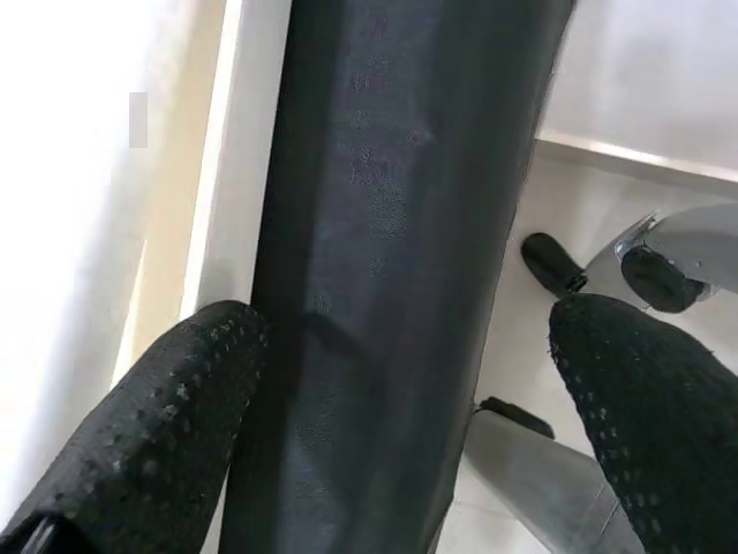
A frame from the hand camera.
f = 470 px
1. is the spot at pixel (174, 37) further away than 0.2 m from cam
no
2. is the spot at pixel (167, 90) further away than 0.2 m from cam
no
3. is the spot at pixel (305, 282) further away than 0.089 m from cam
yes
